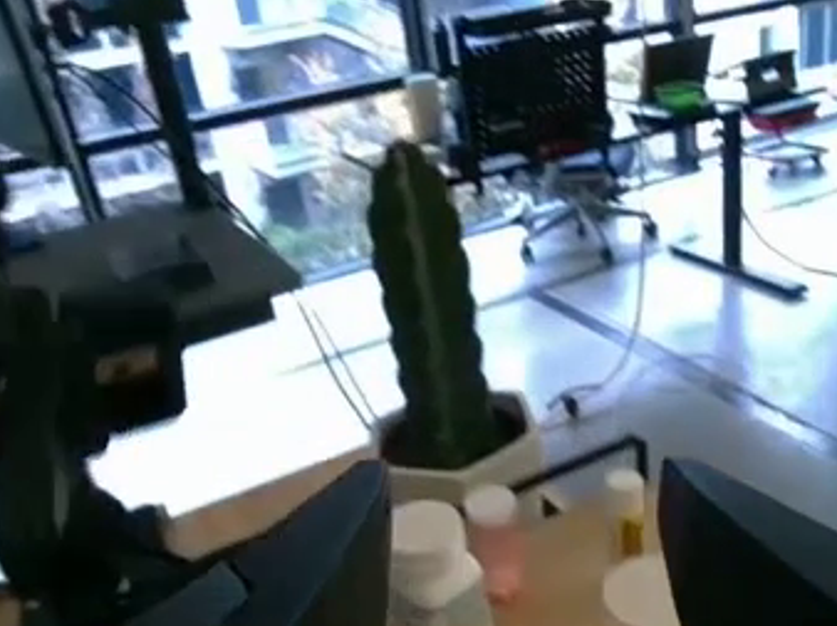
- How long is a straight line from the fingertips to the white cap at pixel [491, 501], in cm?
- Distance is 31.7 centimetres.
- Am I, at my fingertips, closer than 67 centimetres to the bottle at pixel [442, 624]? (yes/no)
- yes
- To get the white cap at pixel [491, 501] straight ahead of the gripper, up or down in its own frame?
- Move down.
